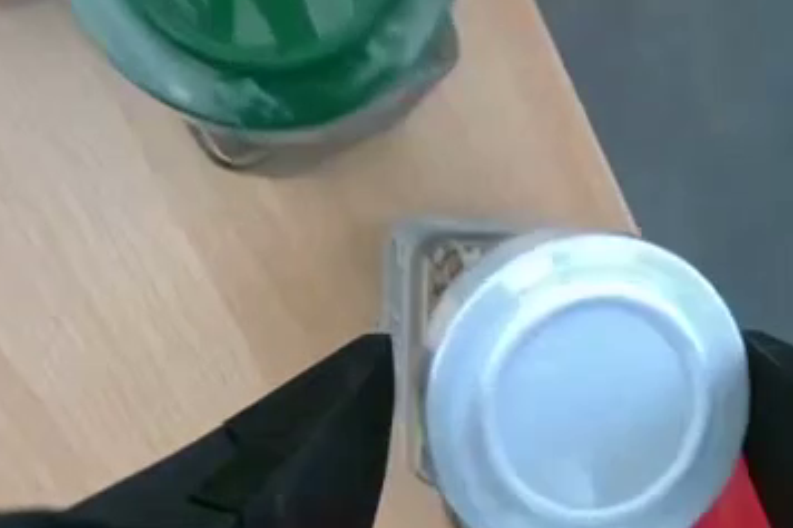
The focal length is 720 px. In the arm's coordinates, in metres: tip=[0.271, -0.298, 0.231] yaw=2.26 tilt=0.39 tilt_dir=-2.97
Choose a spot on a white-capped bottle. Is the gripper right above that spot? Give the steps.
White-capped bottle: at (582, 399)
Going straight down, the gripper lands at: (567, 370)
Offset right in the image ≈ -0.002 m
Offset up in the image ≈ -0.001 m
Image right, in the arm's axes = (cos(yaw), sin(yaw)) = (cos(2.26), sin(2.26)) = (-0.636, 0.772)
Image up, in the arm's axes = (-sin(yaw), cos(yaw)) = (-0.772, -0.636)
Move = offset right * image right + offset up * image up = -0.002 * (-0.636, 0.772) + (-0.001) * (-0.772, -0.636) = (0.002, -0.001) m
Target = tip + move = (0.271, -0.298) + (0.002, -0.001) = (0.273, -0.299) m
Length of the move = sqrt(0.002^2 + (-0.001)^2) = 0.002 m
Lined up (within 0.02 m)? 0.002 < 0.02, so yes
